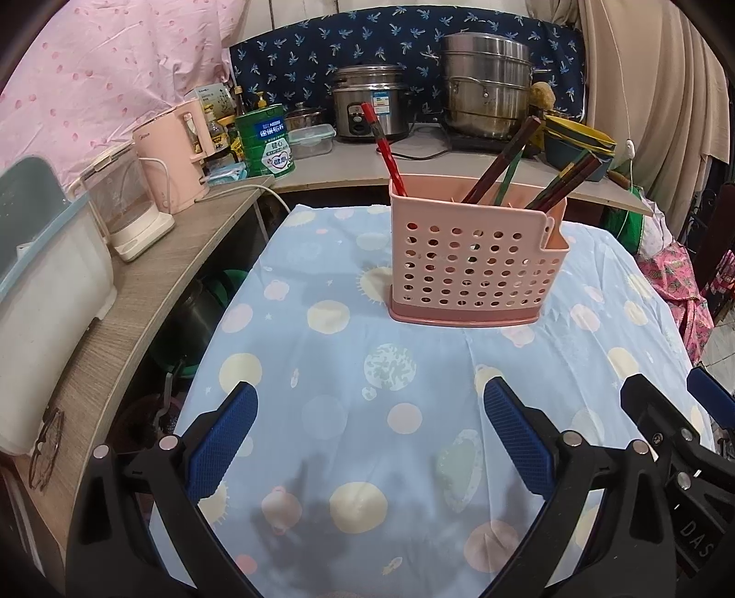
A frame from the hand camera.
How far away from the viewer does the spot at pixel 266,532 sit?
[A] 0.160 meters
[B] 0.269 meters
A
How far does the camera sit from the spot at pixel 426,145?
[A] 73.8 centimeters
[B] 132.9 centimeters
A
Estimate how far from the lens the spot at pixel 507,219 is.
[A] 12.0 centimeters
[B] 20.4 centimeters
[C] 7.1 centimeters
B
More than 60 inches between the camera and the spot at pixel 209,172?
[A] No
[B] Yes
A
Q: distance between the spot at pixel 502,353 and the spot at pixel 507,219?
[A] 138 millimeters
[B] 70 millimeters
A
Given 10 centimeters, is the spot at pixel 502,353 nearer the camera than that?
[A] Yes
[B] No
B
